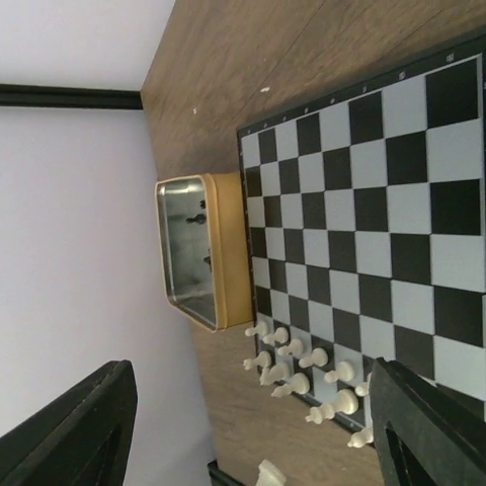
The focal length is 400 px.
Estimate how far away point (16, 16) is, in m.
0.567
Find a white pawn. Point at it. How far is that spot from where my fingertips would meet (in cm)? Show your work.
Where the fingertips would meet: pixel (252, 385), depth: about 9.5 cm
White pawn: pixel (319, 358), depth: about 34.4 cm
Forward = object depth - fingertip depth = 34.4 - 9.5 = 24.9 cm
Right of the fingertips: about 6.2 cm
Down from the fingertips: about 6.7 cm
Total distance = sqrt(forward^2 + right^2 + down^2) = sqrt(24.9^2 + 6.2^2 + 6.7^2) = 26.5 cm
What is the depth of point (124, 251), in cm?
74.8
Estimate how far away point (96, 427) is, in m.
0.077
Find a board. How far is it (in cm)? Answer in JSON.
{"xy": [384, 197], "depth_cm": 26.9}
